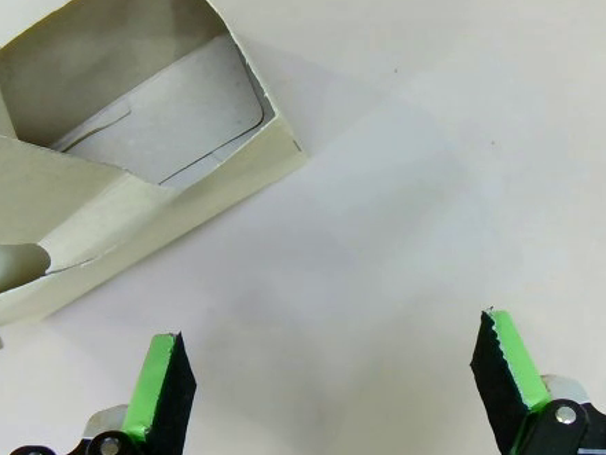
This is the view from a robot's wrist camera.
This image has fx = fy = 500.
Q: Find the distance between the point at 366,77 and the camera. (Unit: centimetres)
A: ~23.8 cm
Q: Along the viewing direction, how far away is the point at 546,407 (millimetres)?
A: ~89 mm
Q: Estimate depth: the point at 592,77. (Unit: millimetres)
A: ~222 mm
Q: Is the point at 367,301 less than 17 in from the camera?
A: yes
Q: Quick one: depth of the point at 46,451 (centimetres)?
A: ~8.4 cm
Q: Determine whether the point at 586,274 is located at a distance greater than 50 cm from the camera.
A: no
